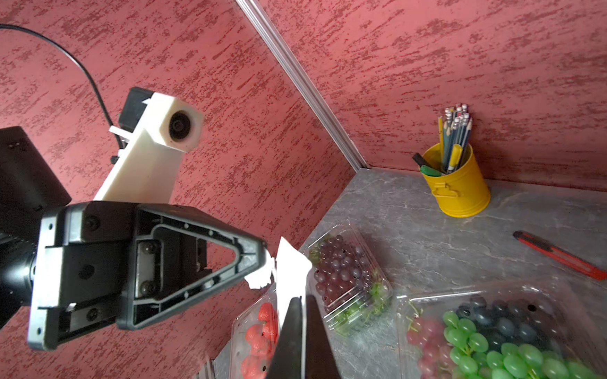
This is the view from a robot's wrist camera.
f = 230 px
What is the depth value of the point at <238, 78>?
60.9 centimetres
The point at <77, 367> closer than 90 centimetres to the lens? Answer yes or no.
Yes
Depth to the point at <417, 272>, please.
46.7 centimetres
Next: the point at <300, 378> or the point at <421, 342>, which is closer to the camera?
The point at <300, 378>
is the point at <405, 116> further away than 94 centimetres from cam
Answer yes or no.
No
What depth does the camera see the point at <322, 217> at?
81.0 centimetres
